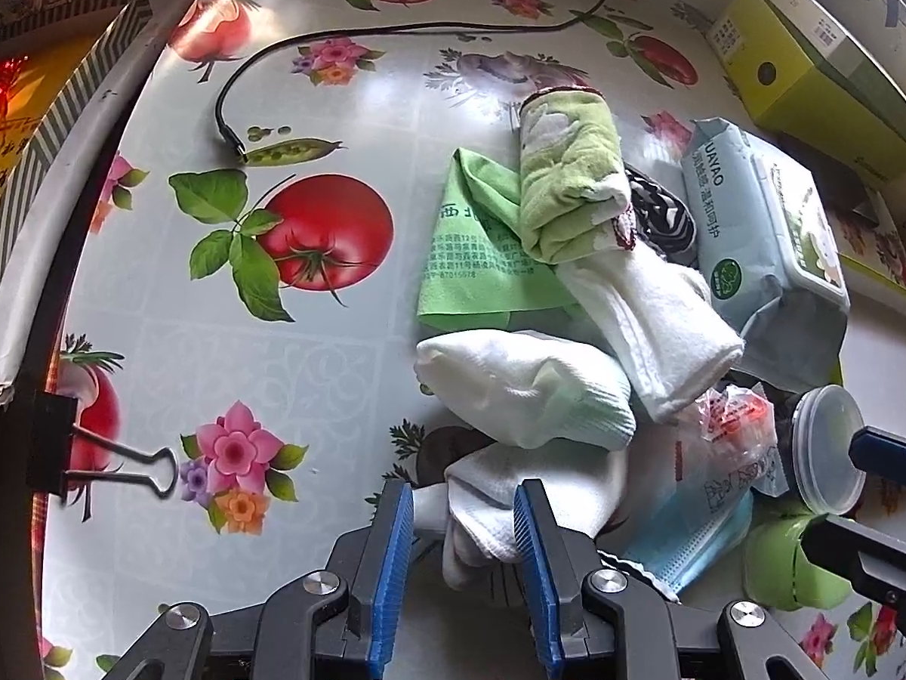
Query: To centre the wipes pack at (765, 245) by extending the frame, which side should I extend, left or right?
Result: right
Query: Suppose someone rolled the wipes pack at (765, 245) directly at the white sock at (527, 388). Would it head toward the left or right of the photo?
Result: left
